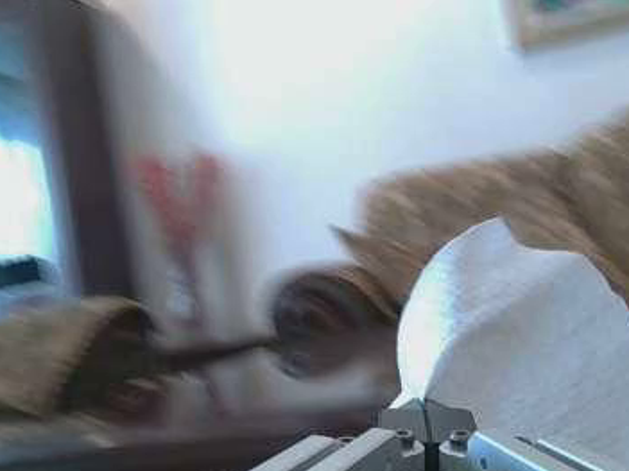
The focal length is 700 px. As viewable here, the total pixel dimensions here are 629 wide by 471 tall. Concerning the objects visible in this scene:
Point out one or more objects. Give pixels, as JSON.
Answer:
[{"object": "sheet", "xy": [542, 360]}]

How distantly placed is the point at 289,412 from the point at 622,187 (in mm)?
1252

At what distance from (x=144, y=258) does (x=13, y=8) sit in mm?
904

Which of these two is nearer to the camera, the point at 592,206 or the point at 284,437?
the point at 284,437

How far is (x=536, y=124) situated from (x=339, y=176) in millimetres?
632

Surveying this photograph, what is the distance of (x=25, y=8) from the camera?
2339 mm

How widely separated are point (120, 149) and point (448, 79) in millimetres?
1187

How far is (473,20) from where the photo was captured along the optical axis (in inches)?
80.70

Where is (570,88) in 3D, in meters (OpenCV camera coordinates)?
(0.732, -0.420, 1.948)

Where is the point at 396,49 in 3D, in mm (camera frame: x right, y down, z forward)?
(256, -570, 2152)

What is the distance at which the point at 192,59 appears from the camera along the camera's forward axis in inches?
95.94

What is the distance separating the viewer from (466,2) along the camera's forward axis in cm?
206.0

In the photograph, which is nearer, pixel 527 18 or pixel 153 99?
pixel 527 18

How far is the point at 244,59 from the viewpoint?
92.75 inches

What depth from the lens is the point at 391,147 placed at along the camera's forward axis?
2177mm

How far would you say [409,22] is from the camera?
2135 millimetres

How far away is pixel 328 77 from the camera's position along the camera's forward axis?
224.2 centimetres

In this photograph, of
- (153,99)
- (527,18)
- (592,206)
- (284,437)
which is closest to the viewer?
(284,437)
